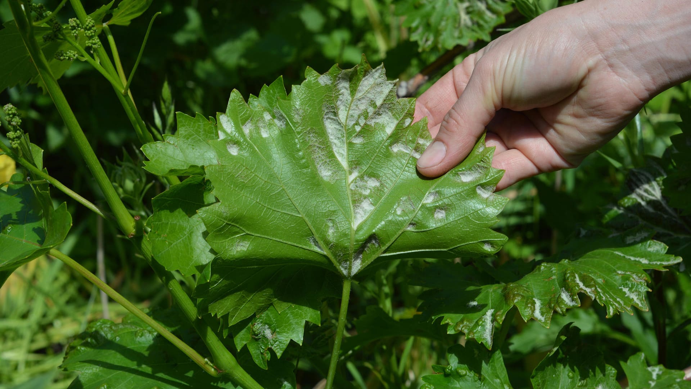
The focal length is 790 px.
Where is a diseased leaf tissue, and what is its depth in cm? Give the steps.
Location: (331, 178)
Endpoints: (146, 147), (502, 205)
Apparent size = √((502 - 146)² + (205 - 147)²) = 361 px
Real size ≈ 19.6 cm
Depth = focal length × real size / apparent size = 790 × 19.6 / 361 = 42.9 cm
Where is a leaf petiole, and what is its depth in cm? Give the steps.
Location: (137, 312)
Endpoints: (52, 248), (218, 374)
Apparent size = √((218 - 52)² + (374 - 248)²) = 208 px
Real size ≈ 10.8 cm
Depth = focal length × real size / apparent size = 790 × 10.8 / 208 = 41.0 cm
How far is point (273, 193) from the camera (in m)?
0.41
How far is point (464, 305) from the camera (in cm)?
46.1
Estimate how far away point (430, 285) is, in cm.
48.5
